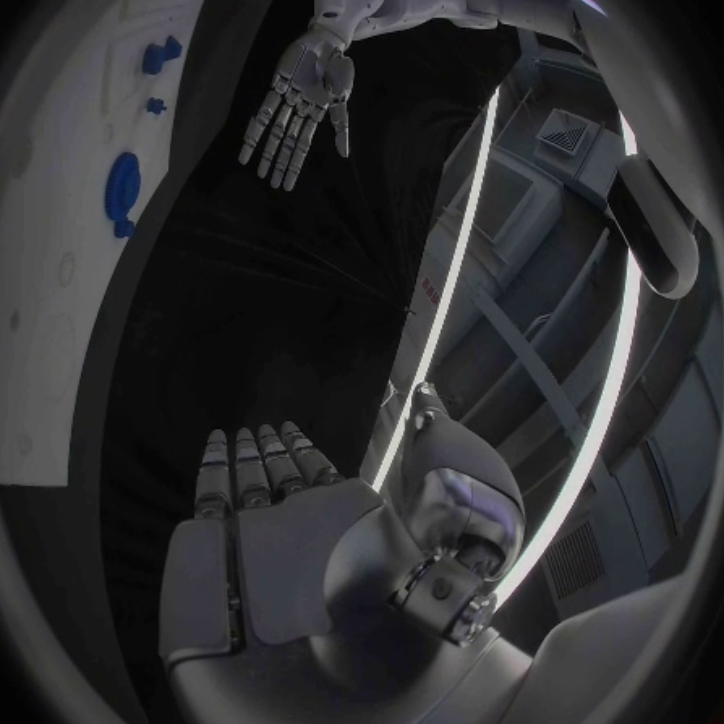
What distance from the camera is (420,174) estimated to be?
40.19 inches

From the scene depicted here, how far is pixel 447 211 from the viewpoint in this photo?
254.1cm

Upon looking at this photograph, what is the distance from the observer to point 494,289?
197.3 cm

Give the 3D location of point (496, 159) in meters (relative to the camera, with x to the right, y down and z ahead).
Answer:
(1.522, -1.755, 1.749)

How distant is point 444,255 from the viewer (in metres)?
2.538

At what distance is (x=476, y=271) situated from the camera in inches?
82.55

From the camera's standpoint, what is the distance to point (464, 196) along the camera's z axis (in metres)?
2.379

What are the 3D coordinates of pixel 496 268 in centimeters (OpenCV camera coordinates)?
(140.5, -76.2, 194.9)

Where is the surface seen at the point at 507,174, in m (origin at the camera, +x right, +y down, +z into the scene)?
(1.581, -1.563, 1.693)

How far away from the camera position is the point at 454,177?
2.364 metres

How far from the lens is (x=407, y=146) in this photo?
0.869 meters

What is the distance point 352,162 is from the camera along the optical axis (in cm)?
72.5
